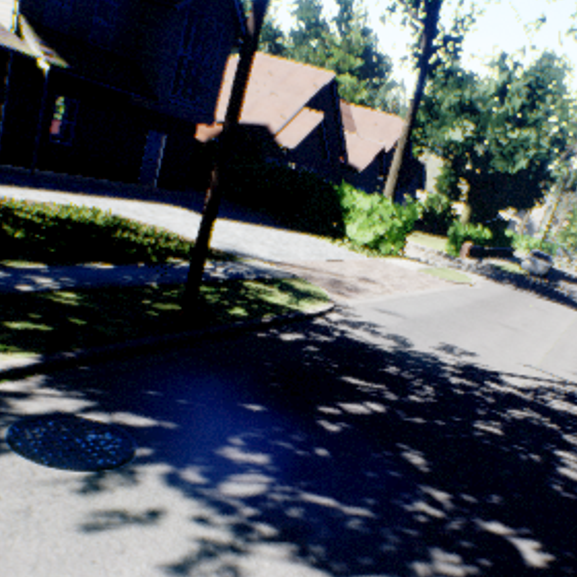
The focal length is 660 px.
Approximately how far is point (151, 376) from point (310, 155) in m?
31.6

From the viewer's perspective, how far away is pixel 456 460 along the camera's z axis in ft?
27.0

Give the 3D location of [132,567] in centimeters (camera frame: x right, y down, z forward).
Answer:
(-111, 202, 460)

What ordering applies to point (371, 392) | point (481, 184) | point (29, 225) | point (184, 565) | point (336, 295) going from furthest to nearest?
point (481, 184) > point (336, 295) > point (29, 225) > point (371, 392) > point (184, 565)

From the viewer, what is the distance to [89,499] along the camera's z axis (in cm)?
532

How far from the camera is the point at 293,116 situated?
36979 millimetres

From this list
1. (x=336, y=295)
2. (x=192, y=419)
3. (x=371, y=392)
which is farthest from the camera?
(x=336, y=295)

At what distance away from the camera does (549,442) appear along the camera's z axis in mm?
10032

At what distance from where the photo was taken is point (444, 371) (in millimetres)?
12516

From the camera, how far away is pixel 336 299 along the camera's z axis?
16.5 meters

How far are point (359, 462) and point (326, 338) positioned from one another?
17.3ft

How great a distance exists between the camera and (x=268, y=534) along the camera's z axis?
545 centimetres

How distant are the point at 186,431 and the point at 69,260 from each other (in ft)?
21.5

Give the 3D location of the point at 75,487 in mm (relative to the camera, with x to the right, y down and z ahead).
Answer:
(-1762, 1682, 5445)

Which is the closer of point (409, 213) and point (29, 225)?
point (29, 225)

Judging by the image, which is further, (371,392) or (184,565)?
(371,392)

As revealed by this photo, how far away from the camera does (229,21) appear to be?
28.8 metres

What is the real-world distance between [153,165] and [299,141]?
934 cm

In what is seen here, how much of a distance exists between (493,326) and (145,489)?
51.0 ft

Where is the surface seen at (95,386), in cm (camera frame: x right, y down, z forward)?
(-217, 116, 759)

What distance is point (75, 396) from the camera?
23.6ft

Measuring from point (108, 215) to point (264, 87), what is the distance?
22.3 metres

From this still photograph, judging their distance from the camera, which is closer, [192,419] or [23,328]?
[192,419]
